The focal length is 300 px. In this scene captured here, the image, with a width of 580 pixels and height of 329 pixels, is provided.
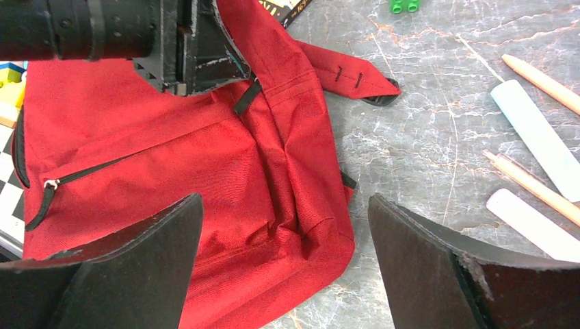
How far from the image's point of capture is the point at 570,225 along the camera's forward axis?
0.25 metres

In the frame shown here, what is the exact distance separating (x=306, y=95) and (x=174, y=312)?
23.4 cm

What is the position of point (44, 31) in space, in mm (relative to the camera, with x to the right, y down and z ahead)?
(-131, -72, 158)

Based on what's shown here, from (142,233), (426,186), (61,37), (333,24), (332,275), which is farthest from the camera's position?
(333,24)

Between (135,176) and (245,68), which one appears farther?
(135,176)

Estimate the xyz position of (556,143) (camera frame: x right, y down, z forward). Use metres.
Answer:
(0.234, -0.019, 0.256)

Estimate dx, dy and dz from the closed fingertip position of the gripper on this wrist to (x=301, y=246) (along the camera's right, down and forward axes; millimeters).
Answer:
(12, 45, 77)

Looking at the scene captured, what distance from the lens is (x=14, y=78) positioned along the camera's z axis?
43.6 centimetres

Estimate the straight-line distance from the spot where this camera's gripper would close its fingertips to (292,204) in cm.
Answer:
11.5

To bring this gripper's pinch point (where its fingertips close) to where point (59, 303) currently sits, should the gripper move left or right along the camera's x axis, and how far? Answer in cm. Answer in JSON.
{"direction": "left", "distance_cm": 4.3}

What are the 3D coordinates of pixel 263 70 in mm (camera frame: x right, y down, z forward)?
(-26, -101, 314)

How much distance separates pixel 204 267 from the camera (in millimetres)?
255

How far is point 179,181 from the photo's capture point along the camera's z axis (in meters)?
0.30

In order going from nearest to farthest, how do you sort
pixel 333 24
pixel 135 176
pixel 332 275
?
pixel 332 275, pixel 135 176, pixel 333 24

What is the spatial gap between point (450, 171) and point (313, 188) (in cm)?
13.9

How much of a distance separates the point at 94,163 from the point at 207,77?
163 millimetres

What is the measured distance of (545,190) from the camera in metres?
0.26

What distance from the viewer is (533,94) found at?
28.0cm

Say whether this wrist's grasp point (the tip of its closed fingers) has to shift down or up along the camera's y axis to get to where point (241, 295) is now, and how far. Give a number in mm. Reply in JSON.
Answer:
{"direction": "down", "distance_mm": 78}

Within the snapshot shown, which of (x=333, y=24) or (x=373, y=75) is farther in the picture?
(x=333, y=24)

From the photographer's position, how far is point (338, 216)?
0.27 m

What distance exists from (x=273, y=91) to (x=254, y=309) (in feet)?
0.69

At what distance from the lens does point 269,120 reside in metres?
0.32

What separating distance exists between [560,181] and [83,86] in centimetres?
49.9

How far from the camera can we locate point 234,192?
267mm

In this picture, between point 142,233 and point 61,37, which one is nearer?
point 142,233

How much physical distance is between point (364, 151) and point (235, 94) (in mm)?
151
